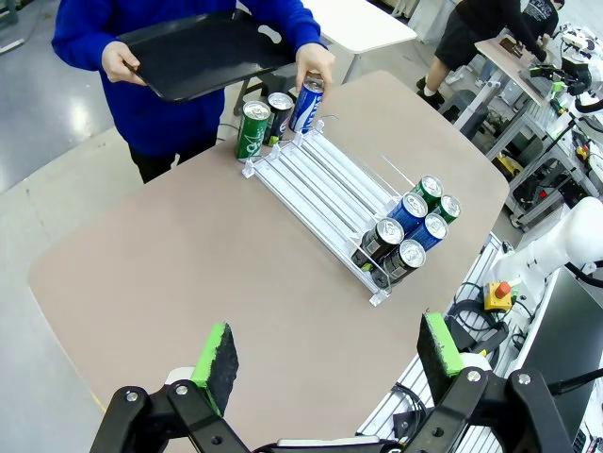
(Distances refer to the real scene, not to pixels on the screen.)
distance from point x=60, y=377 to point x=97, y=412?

8.4 in.

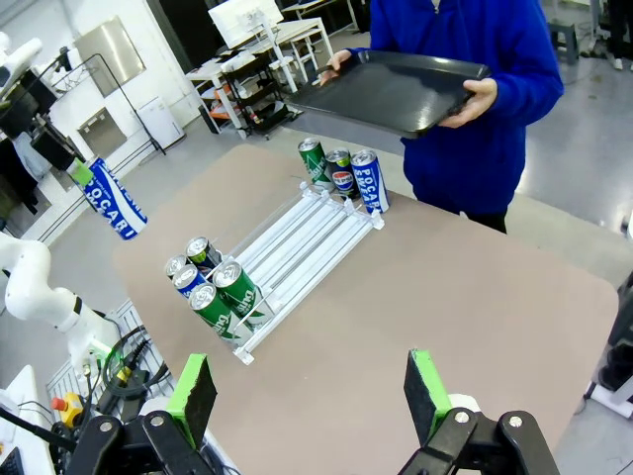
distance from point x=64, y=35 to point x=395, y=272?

173.7 in.

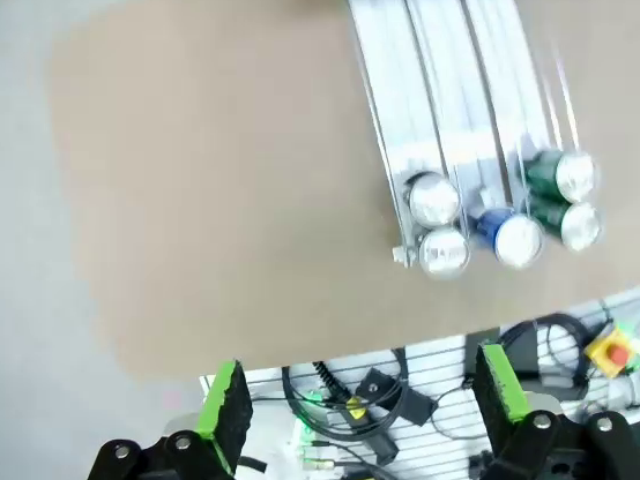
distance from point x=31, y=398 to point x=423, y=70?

95.5 in.

